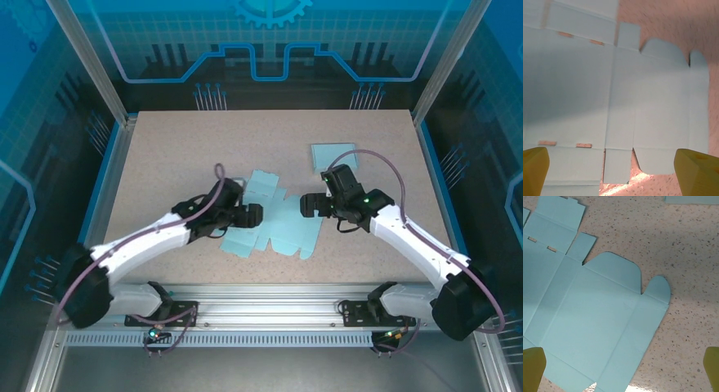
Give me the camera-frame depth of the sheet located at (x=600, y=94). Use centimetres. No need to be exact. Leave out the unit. 22
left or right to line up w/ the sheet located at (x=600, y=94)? left
